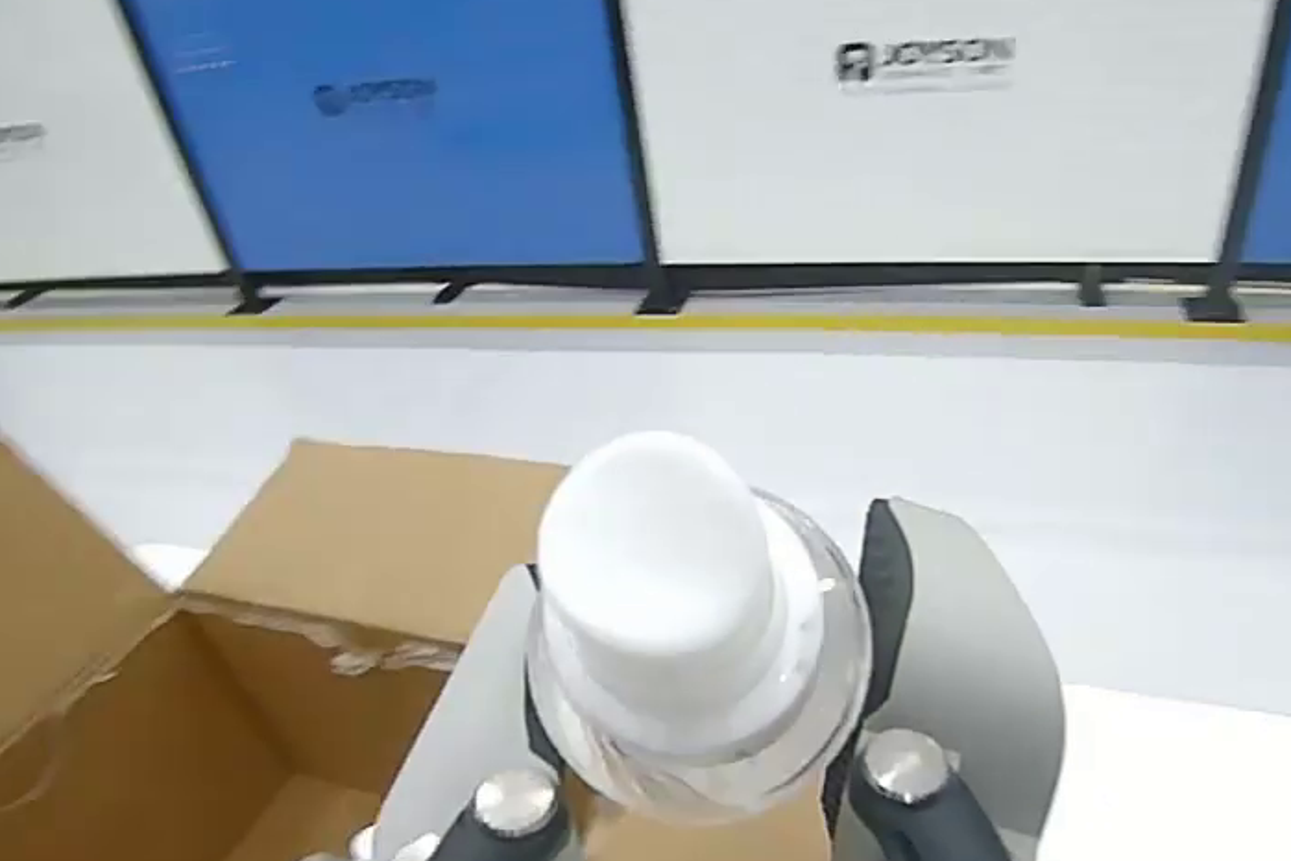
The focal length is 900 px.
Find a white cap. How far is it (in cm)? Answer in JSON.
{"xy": [695, 605], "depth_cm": 9.7}
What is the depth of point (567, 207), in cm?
255.8
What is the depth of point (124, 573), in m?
0.462
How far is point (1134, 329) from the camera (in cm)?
216.6
